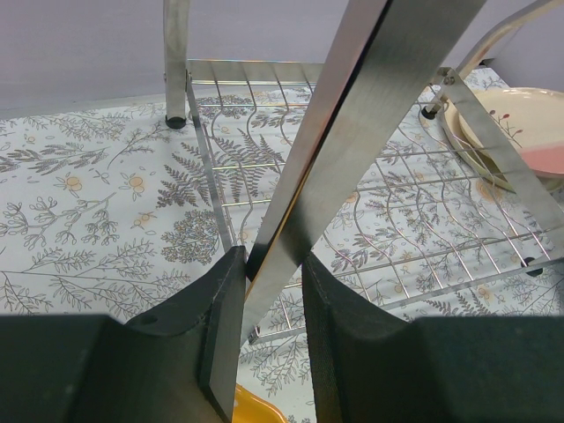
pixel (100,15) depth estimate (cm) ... 33.9
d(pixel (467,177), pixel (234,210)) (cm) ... 32.9
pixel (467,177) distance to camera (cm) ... 47.2
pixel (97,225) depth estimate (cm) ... 31.7
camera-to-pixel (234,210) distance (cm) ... 36.1
